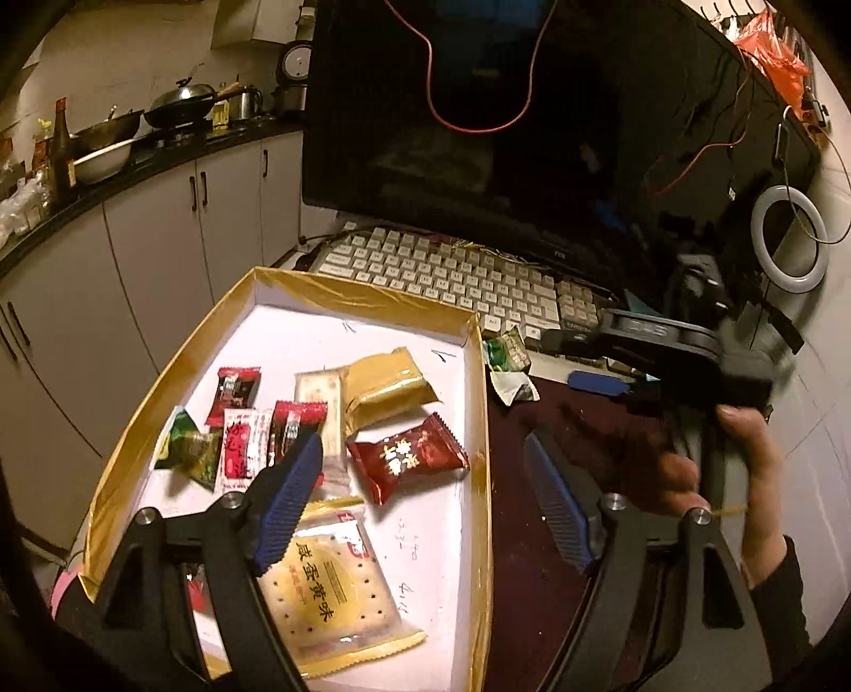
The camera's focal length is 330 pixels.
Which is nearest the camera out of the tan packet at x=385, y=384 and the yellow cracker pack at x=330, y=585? the yellow cracker pack
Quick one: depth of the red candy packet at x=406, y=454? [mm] 197 mm
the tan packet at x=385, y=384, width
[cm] 6.2 cm
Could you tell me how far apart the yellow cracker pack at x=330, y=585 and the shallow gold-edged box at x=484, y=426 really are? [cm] 14.1 cm
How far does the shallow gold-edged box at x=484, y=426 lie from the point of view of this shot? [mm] 215 mm
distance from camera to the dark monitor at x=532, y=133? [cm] 28.9 cm
